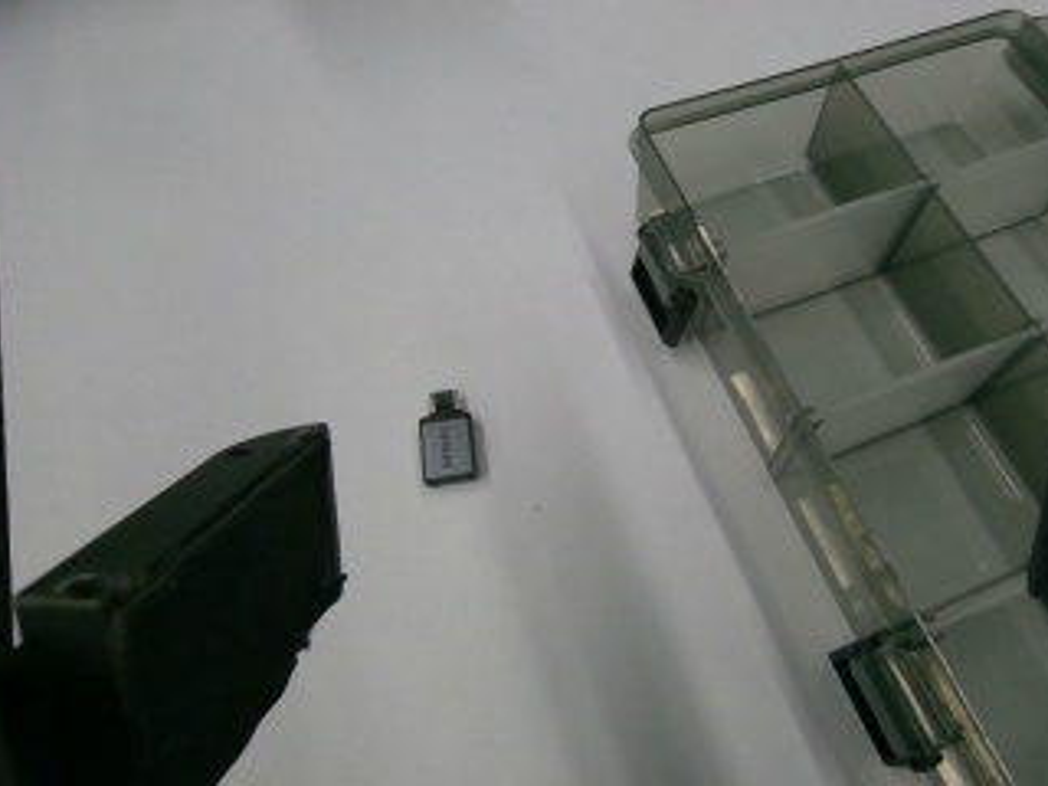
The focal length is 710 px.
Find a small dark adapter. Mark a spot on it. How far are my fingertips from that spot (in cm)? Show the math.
Where the fingertips would meet: pixel (667, 434), depth ≈ 11.2 cm
Small dark adapter: pixel (447, 427), depth ≈ 19.4 cm
Ahead = object depth − fingertip depth = 19.4 − 11.2 = 8.2 cm
Right of the fingertips ≈ -5.4 cm
Down from the fingertips ≈ 0.3 cm
Distance = √(ahead² + right² + down²) = √(8.2² + (-5.4)² + 0.3²) = 9.8 cm
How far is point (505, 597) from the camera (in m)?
0.181
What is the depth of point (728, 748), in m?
0.167
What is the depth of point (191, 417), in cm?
20.3
